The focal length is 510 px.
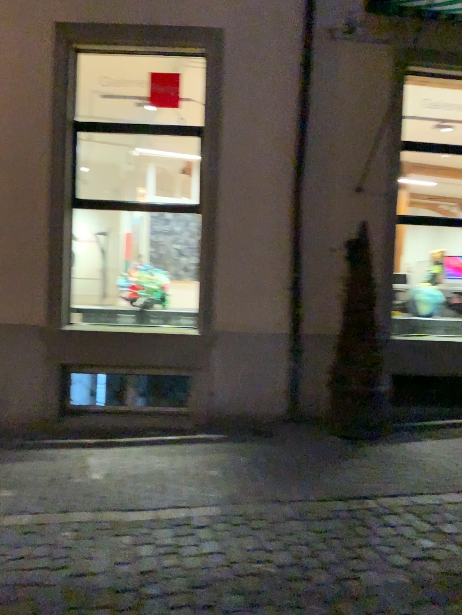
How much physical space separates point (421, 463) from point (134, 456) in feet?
8.29

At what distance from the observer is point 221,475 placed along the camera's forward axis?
4.22 meters

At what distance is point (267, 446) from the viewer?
487 centimetres

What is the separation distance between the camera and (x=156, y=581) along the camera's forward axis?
2643 mm

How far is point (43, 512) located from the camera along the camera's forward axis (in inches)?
141

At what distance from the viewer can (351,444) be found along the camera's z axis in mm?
4879

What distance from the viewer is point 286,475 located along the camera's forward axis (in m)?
4.19

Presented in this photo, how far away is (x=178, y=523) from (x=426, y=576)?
5.02 ft

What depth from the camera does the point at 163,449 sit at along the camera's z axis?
16.0 ft

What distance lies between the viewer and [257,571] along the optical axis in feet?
8.95

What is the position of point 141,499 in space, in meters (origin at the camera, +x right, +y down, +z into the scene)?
(-0.65, 1.47, 3.76)

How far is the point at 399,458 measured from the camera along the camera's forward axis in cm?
447

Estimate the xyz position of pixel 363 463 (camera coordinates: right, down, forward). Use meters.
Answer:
(1.15, 1.40, 4.40)

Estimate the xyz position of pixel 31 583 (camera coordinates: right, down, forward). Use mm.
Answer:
(-1032, 1471, 2654)
